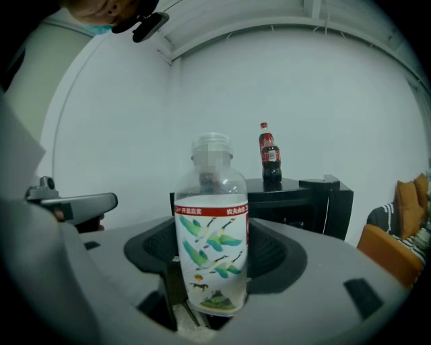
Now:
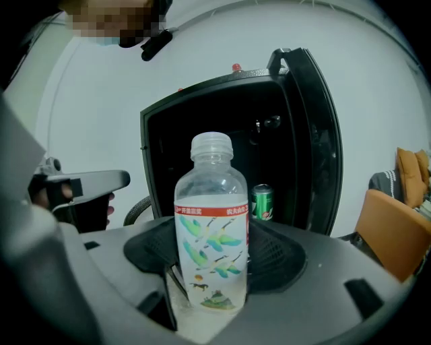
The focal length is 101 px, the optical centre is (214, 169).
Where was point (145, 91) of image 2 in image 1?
[157, 119]
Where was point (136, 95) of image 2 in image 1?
[148, 123]
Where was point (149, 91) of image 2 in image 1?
[161, 118]
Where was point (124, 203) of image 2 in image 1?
hidden
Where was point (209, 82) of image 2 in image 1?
[255, 197]
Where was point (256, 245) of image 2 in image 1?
on the gripper
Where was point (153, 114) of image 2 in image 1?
hidden
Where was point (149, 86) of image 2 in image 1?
[161, 113]
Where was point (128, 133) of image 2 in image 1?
[140, 166]
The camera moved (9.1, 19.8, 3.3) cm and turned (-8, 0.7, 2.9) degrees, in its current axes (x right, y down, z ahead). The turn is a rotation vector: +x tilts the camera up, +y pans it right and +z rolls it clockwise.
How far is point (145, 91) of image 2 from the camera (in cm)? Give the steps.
In image 1: (157, 119)
Lens distortion: too large to triangulate
Depth by eye ≈ 75.2 cm
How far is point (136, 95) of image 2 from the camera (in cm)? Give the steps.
In image 1: (148, 123)
Lens distortion: too large to triangulate
Depth by eye ≈ 67.3 cm
